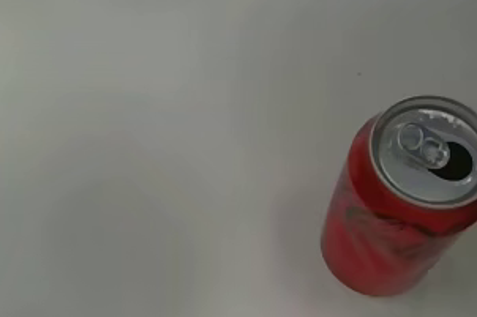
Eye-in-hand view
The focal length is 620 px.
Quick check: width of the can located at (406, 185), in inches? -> Approximately 2.4 inches
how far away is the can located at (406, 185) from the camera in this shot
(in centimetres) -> Approximately 26.0 centimetres
